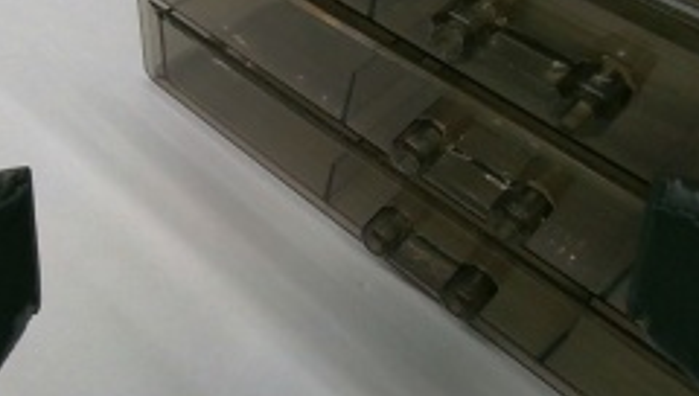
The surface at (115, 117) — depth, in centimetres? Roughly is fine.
I'd say 20 cm.
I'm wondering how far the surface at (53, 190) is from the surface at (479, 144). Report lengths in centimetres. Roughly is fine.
Around 12 cm, point to point.
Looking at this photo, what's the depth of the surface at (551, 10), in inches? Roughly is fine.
Around 5 in.
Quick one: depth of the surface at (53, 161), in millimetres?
Close to 189 mm.
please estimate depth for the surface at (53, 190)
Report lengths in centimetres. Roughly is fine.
The camera is 18 cm from the surface at (53, 190).
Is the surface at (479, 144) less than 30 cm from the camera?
Yes
